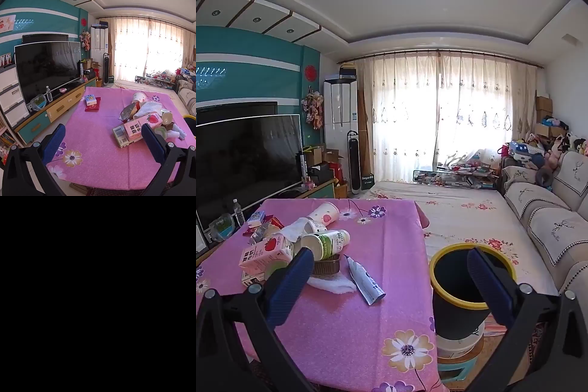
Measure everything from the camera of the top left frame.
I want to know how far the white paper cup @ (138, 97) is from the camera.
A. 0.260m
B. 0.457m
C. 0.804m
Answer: B
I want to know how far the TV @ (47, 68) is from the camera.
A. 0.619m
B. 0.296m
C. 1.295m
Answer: C
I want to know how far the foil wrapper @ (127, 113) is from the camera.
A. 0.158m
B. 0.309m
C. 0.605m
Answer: B
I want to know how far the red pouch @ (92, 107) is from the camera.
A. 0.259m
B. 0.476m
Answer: B
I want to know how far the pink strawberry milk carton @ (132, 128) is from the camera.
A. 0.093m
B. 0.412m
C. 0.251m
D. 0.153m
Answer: C
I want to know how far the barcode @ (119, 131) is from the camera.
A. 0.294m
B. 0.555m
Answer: A
